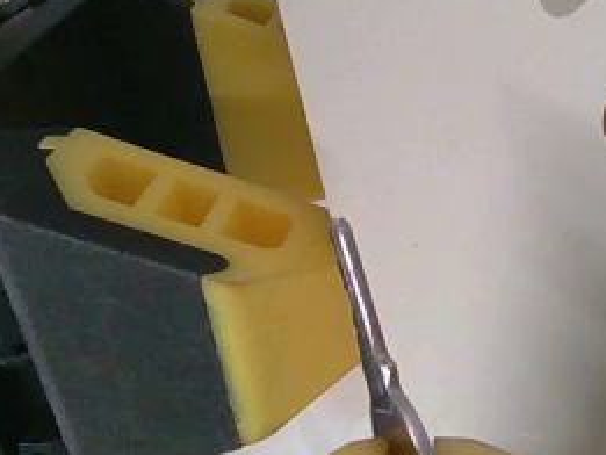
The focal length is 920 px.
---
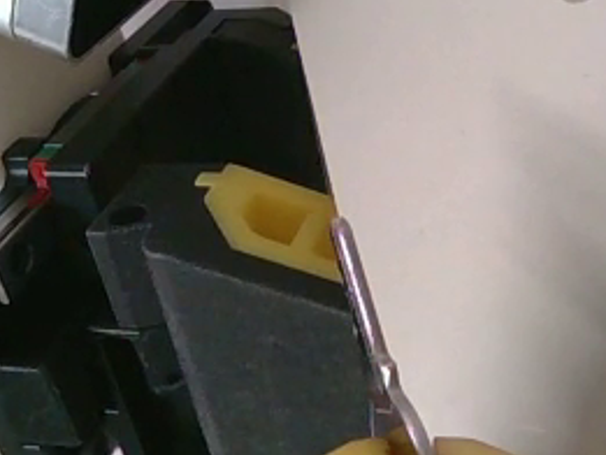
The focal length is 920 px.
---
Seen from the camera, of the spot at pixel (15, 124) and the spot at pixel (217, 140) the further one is the spot at pixel (217, 140).
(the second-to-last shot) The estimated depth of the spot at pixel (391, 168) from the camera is 12.7 centimeters.
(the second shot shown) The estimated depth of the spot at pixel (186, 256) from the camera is 13.8 centimeters.
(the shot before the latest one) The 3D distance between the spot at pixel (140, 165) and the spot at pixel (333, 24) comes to 3.8 centimeters.
